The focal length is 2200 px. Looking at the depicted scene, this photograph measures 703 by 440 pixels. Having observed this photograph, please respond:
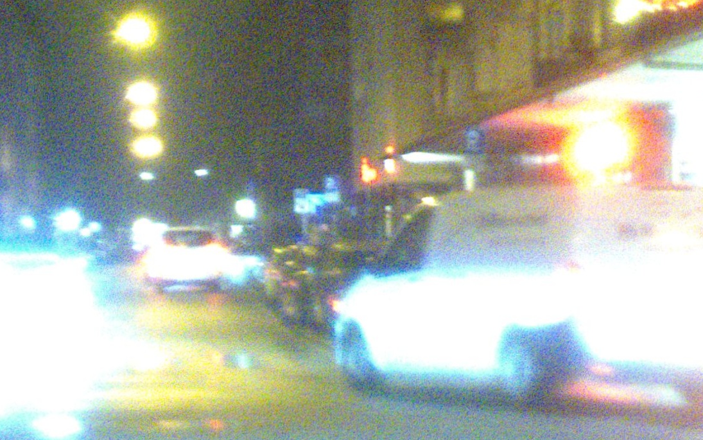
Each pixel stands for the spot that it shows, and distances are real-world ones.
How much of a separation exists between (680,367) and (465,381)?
8.46 feet

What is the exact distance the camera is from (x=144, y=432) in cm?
1450

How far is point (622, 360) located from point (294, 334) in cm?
1773

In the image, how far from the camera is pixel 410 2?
72304mm

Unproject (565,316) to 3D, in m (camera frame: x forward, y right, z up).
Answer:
(17.20, 1.67, -0.75)

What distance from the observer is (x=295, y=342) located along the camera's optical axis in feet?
113

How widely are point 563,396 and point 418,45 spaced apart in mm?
55689

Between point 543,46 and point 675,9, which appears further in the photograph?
point 543,46

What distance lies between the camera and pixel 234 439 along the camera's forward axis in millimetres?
13891

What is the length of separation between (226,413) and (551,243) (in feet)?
9.81

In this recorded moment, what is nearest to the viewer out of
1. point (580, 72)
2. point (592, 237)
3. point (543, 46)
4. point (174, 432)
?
point (174, 432)

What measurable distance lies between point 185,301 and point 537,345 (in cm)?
4954

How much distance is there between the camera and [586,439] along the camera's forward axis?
47.3 feet

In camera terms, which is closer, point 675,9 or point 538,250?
point 538,250

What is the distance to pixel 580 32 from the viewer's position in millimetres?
42291

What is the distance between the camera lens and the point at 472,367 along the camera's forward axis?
61.9ft

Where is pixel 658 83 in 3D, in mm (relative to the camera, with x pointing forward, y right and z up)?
(30896, 4307, 1907)

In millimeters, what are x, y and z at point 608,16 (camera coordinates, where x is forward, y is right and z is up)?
(39855, 4654, 3653)

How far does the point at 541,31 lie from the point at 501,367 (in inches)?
1078

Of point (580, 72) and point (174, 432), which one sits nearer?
point (174, 432)

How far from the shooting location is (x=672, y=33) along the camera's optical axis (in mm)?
29707

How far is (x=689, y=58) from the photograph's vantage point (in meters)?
27.1

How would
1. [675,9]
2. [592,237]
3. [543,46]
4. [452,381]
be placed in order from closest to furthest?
1. [592,237]
2. [452,381]
3. [675,9]
4. [543,46]
